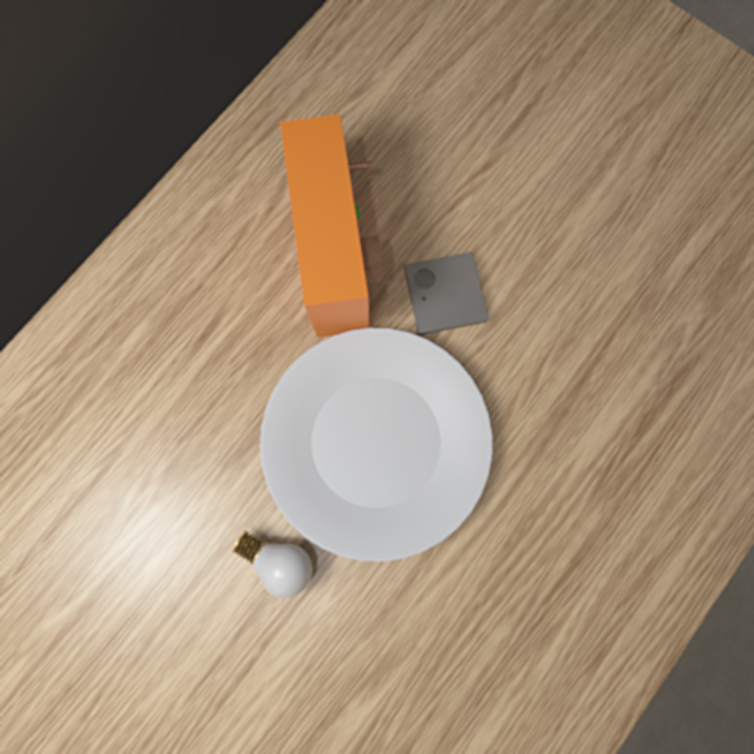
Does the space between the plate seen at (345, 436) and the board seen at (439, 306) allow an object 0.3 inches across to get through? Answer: Yes.
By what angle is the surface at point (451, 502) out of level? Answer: 23 deg.
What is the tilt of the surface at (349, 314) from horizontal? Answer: 90 deg.
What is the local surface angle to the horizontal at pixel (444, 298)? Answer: 0 deg.
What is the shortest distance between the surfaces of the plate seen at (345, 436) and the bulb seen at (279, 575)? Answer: 0.4 inches.
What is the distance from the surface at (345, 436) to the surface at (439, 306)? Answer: 7.1 inches.
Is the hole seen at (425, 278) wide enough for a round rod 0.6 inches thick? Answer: Yes.
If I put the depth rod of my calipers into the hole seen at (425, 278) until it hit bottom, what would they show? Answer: 0.3 inches.
